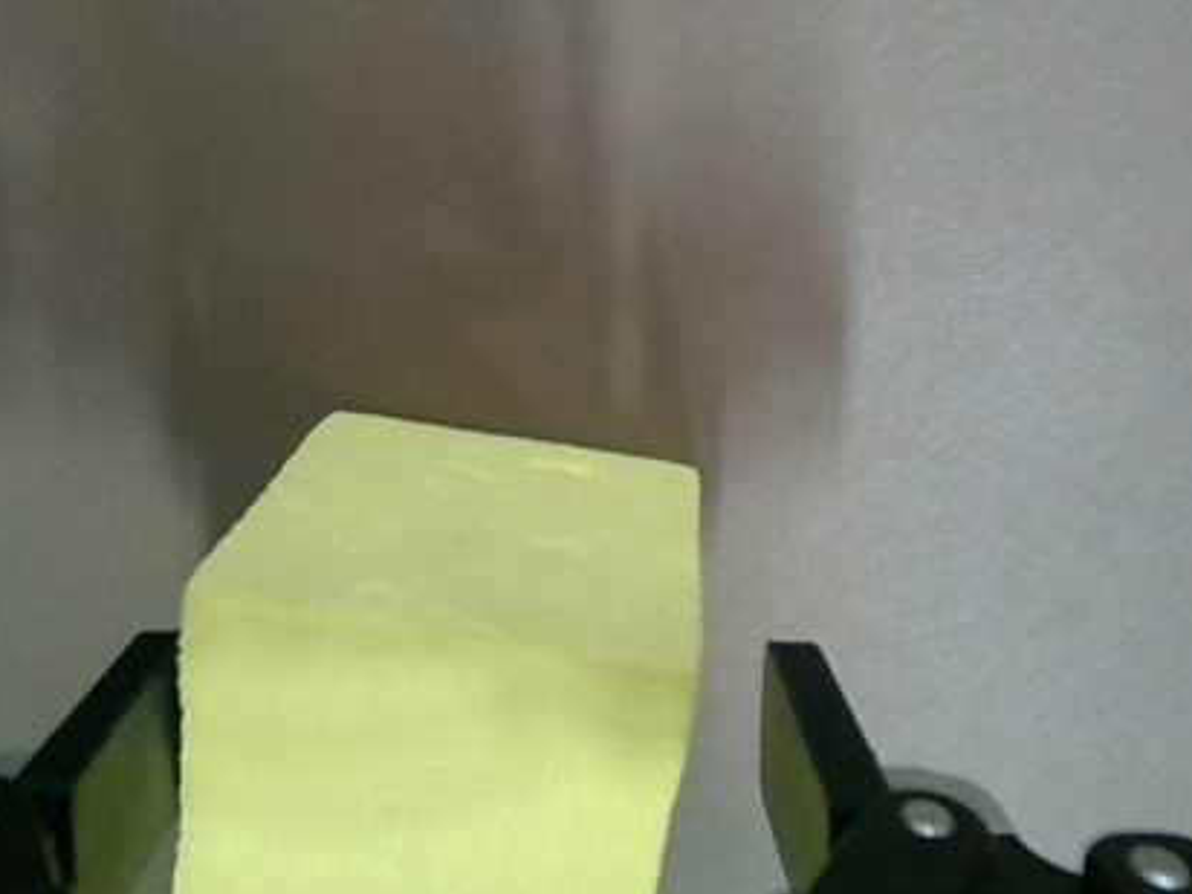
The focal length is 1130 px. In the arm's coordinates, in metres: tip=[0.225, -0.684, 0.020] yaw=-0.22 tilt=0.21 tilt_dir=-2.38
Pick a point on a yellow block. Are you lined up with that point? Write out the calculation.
Yellow block: pixel (444, 727)
Spot straight below the gripper: (479, 711)
Error right in the picture ~ 0.003 m
Error up in the picture ~ 0.022 m
Picture right, in the arm's axes = (cos(yaw), sin(yaw)) = (cos(-0.22), sin(-0.22)) = (0.976, -0.218)
Picture up, in the arm's axes = (-sin(yaw), cos(yaw)) = (0.218, 0.976)
Move = error right * picture right + error up * picture up = 0.003 * (0.976, -0.218) + 0.022 * (0.218, 0.976) = (0.008, 0.021) m
Goal = tip + move = (0.225, -0.684) + (0.008, 0.021) = (0.233, -0.663) m
Distance to move = sqrt(0.008**2 + 0.021**2) = 0.022 m
Lined up (within 0.02 m)? 0.022 >= 0.02, so no
